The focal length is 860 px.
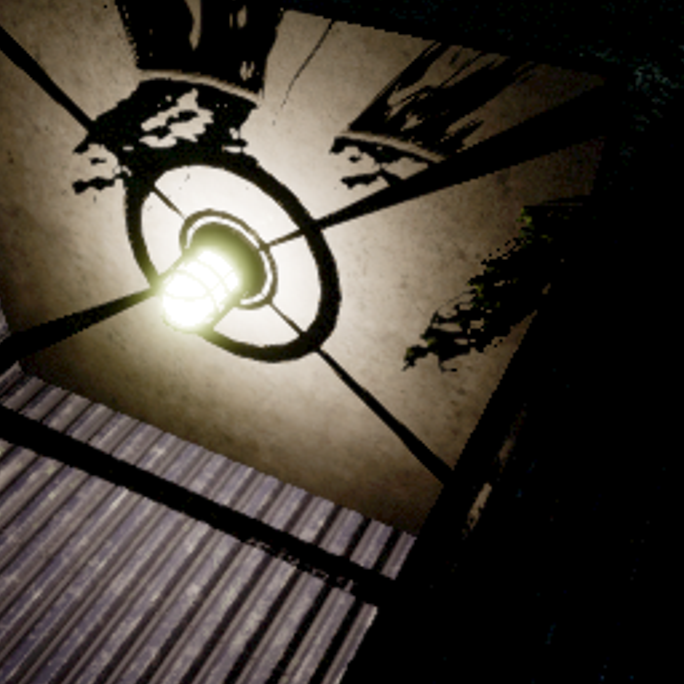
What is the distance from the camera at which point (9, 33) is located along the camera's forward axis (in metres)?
3.51

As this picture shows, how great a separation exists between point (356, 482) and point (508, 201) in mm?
1845

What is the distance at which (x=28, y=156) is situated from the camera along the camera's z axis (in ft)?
12.9

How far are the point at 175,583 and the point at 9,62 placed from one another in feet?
8.06

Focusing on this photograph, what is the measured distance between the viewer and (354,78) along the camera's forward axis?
114 inches

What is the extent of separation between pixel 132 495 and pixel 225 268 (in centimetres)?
154

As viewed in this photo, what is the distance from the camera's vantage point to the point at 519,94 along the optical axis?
268cm

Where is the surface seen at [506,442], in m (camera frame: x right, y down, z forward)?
(0.40, 0.25, 2.11)

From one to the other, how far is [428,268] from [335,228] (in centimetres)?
40

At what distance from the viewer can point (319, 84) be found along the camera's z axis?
298cm

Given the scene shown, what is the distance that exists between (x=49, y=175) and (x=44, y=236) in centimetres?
41

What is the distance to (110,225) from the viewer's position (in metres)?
3.94

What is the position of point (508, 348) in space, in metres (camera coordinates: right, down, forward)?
(0.64, 0.03, 3.29)

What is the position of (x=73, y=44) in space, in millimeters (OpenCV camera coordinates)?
(-1069, -1175, 3388)

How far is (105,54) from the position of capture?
3.35 meters

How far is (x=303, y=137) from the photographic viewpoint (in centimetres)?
315

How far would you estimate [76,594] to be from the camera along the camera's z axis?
4002 mm

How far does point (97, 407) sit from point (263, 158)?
2248mm
